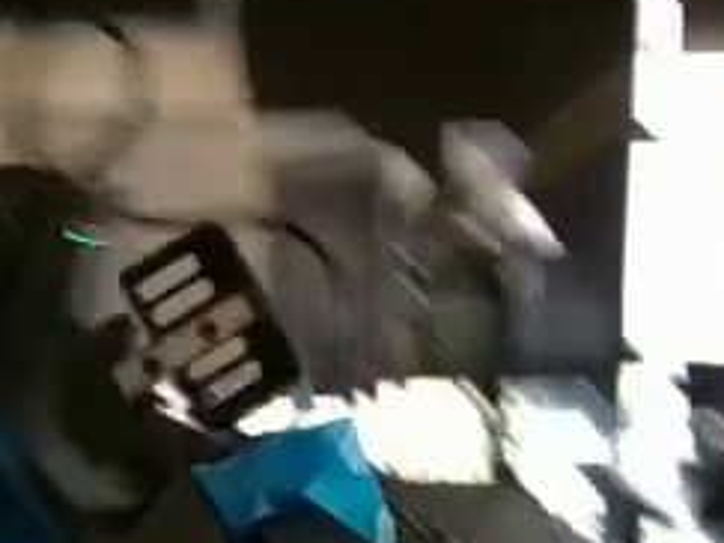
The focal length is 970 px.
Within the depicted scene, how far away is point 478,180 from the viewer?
3360 millimetres

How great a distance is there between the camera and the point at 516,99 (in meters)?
3.53

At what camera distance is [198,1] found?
329.9cm

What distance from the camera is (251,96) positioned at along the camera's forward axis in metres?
3.35

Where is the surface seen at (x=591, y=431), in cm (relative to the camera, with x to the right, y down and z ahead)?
(75.3, 55.3, 350.6)

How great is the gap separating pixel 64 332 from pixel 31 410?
0.03 m

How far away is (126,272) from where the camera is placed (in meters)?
0.28

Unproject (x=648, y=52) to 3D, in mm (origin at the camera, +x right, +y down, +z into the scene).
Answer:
(918, -724, 3595)

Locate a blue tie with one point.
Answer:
(299, 475)

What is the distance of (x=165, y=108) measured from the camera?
3276 mm

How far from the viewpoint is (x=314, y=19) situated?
3.39 meters

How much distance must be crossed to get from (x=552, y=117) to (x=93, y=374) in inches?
133.91

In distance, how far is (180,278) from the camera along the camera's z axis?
0.29 m

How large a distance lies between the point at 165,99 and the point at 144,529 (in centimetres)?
331.6

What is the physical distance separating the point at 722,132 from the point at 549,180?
58.9 centimetres
